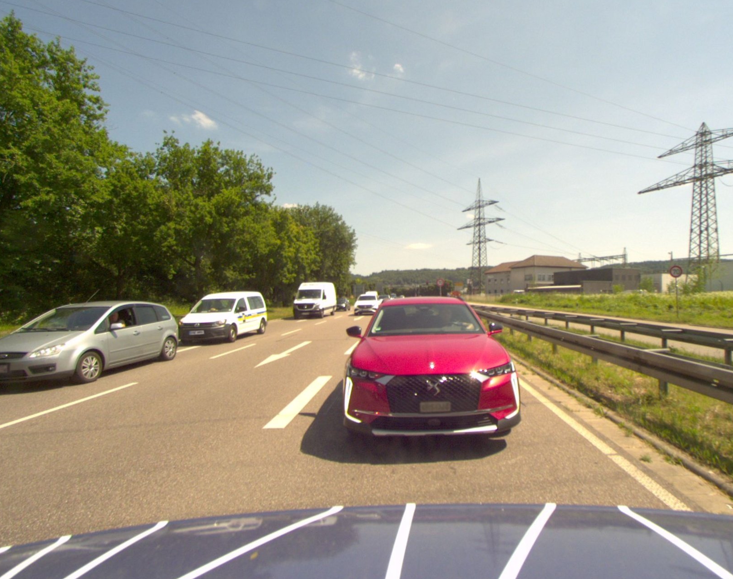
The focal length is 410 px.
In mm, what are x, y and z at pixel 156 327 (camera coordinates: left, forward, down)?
(5076, 10865, 951)

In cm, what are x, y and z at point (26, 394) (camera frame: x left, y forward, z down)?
(630, 852, 198)

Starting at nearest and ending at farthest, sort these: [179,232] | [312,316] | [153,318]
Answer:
[153,318], [179,232], [312,316]

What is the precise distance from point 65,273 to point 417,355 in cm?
3081

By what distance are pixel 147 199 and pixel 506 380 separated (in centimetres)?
2160

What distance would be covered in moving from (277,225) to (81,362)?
88.7 feet

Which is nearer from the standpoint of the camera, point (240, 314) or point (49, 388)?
point (49, 388)

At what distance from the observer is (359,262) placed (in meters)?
76.3

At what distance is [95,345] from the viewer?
8.81 m

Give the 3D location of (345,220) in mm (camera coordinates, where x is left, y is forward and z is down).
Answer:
(2284, 54664, -8993)

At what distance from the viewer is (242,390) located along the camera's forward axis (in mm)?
7807

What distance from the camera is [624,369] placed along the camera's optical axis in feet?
17.1

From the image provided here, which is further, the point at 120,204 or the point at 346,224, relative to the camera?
the point at 346,224

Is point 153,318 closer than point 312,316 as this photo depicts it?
Yes

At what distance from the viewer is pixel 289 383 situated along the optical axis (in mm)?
8116

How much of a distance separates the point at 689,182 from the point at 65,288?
227ft

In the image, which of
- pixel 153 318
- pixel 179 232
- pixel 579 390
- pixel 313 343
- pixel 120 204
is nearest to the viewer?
pixel 579 390

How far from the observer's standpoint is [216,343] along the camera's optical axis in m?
16.1

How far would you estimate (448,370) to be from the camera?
3.96m

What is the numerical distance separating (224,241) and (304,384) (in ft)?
65.2

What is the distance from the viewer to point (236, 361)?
1133cm

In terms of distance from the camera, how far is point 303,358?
11.2 metres

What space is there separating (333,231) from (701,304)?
128ft
